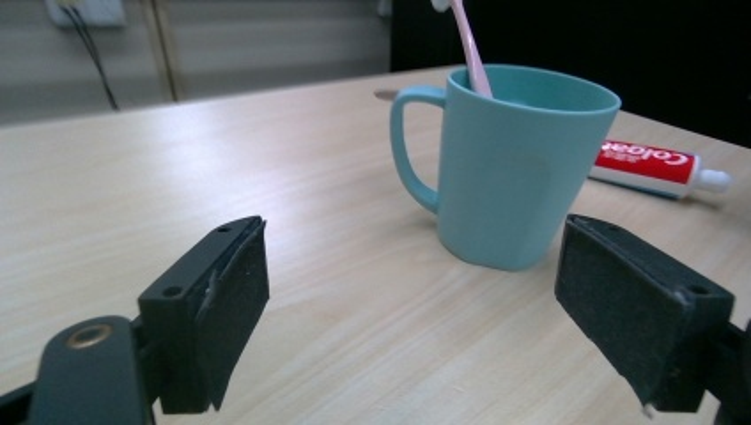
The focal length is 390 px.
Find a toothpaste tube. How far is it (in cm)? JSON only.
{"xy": [663, 172], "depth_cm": 30.6}
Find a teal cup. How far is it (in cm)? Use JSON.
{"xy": [523, 137], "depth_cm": 17.5}
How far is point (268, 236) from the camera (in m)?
0.24
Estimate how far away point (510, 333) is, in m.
0.19
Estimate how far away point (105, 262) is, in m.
0.21
